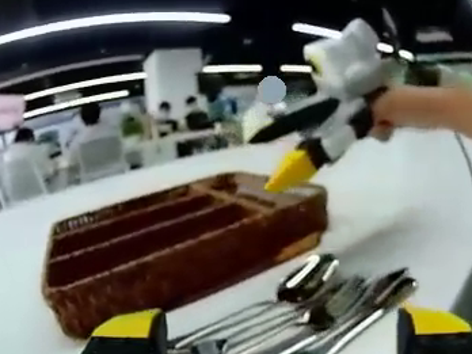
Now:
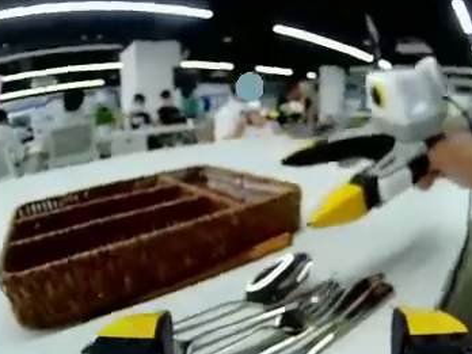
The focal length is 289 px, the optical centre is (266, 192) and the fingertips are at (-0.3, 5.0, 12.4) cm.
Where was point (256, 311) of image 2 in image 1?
[286, 309]
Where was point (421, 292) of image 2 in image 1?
[444, 285]
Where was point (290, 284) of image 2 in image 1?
[317, 283]
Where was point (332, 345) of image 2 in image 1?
[357, 339]
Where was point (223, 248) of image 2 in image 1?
[254, 252]
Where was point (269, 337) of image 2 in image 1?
[298, 333]
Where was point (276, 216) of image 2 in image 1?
[303, 218]
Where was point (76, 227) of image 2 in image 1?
[114, 240]
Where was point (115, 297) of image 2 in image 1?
[155, 304]
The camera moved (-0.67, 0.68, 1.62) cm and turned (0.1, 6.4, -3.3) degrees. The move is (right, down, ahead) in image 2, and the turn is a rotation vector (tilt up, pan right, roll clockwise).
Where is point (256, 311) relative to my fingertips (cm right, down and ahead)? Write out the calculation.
Match in image 1: (286, 309)
Lens distortion: small
Corrected for the turn = (286, 309) rotated by (-0.1, -6.4, 3.3) degrees = (247, 310)
Disparity in x = 247 - 256 = -9 px, too small to triangulate
Depth by eye ≈ 21.4 cm
Right of the camera ≈ -0.8 cm
Down from the camera ≈ 9.4 cm
Offset = (right, down, depth) - fingertips = (-0.8, 9.4, 21.4) - (-0.3, 5.0, 12.4) = (-0.5, 4.4, 9.0) cm
Between the fingers? no
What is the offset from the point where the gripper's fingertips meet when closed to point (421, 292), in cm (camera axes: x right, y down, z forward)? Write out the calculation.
Match in image 1: (444, 285)
Lens distortion: too large to triangulate
Depth by eye ≈ 22.1 cm
Right of the camera ≈ 13.8 cm
Down from the camera ≈ 9.0 cm
Offset = (right, down, depth) - fingertips = (13.8, 9.0, 22.1) - (-0.3, 5.0, 12.4) = (14.1, 4.0, 9.7) cm
Between the fingers? no
